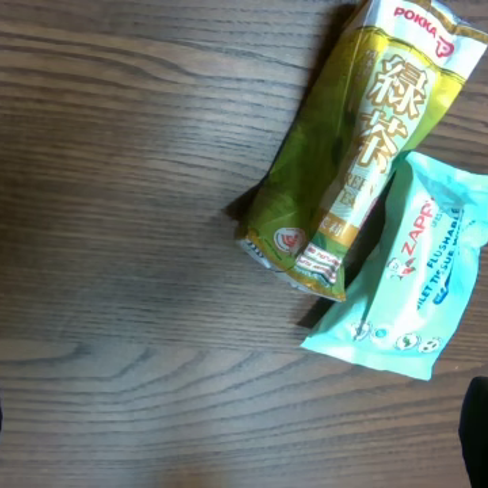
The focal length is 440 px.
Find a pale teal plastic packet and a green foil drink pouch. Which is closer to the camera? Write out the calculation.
Pale teal plastic packet: pixel (385, 331), depth ~ 23.2 cm
Green foil drink pouch: pixel (405, 54), depth ~ 17.2 cm
Comparison: 17.2 < 23.2
Answer: green foil drink pouch
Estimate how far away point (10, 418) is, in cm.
25.8
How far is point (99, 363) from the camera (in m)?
0.253
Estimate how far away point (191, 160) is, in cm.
22.6
